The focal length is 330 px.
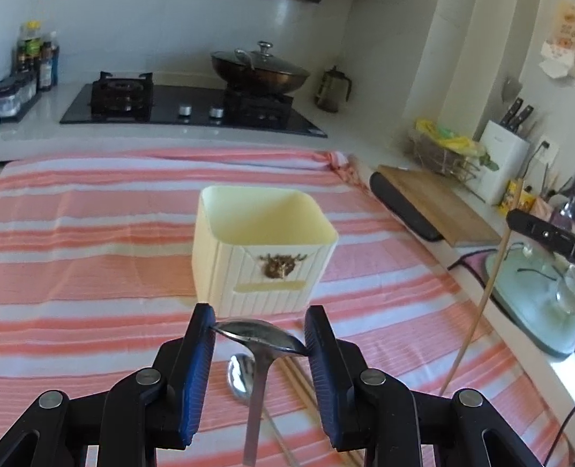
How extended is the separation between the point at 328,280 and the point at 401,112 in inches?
29.62

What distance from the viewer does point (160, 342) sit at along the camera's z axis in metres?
0.353

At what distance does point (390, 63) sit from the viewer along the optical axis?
1.023m

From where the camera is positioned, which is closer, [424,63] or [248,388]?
[248,388]

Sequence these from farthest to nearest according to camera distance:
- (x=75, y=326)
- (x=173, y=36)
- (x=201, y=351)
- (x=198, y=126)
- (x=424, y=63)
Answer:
(x=173, y=36) → (x=424, y=63) → (x=198, y=126) → (x=75, y=326) → (x=201, y=351)

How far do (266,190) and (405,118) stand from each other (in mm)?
780

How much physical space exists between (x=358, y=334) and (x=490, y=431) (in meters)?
0.413

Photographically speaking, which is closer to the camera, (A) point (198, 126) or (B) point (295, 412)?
(B) point (295, 412)

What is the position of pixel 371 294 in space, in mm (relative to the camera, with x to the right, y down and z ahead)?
(138, 100, 525)

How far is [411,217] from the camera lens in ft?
2.330

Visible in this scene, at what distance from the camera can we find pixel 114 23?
877mm

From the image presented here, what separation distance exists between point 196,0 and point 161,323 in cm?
113.0

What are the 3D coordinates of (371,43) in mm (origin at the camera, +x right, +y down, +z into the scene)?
(338, -723, 1093)

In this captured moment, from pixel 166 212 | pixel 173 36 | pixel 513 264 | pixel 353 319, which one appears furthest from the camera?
pixel 173 36

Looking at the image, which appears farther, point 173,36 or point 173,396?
point 173,36

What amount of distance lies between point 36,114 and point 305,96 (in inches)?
42.14

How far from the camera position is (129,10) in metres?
0.874

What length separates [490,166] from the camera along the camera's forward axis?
2.961 ft

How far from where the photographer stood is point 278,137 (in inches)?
33.68

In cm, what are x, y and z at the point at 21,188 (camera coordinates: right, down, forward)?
(-51.5, -8.8, 48.6)

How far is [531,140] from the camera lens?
0.839m

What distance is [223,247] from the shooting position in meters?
0.344

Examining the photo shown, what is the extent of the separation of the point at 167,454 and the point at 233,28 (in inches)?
50.83
